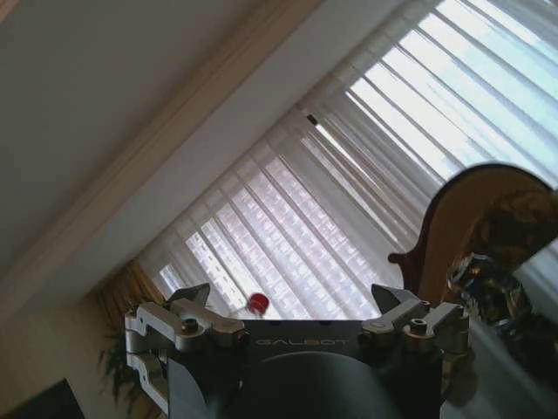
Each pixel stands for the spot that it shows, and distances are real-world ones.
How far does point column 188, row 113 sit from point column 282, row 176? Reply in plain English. Taking depth into account, point column 282, row 176 and point column 188, row 113 are 98cm apart.
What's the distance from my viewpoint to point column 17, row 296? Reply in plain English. Along the camera's viewing axis, point column 17, row 296 is 233cm out.
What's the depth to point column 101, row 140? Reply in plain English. Seen from the camera, point column 101, row 140 lies at a depth of 197cm.
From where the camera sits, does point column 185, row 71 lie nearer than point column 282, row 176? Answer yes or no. yes
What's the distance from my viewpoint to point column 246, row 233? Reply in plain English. Measured from the camera, point column 246, row 233 is 282cm away.
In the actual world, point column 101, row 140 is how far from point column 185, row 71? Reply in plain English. Point column 185, row 71 lies at a distance from point column 101, row 140 of about 64cm.
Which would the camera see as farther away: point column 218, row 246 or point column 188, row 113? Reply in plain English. Of point column 218, row 246 and point column 188, row 113, the more remote from the camera is point column 218, row 246.
